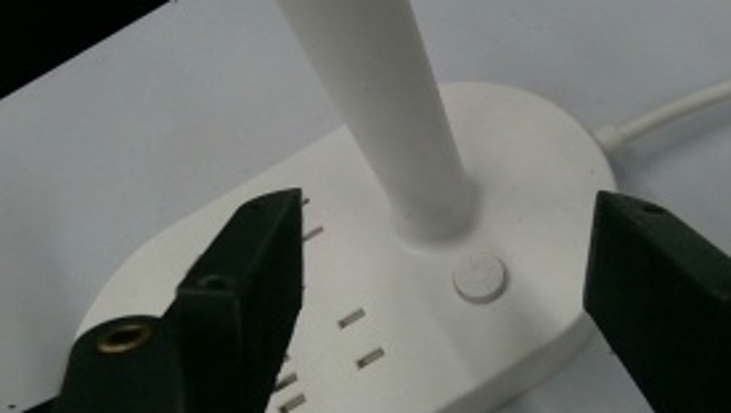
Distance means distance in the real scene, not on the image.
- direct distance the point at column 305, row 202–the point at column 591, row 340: 0.10 meters
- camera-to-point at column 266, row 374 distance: 0.08 meters
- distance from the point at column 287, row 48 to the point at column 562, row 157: 0.16 meters
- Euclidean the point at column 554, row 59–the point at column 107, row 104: 0.22 meters
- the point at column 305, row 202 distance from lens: 0.19 meters
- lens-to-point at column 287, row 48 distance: 0.28 meters
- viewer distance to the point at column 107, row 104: 0.30 meters
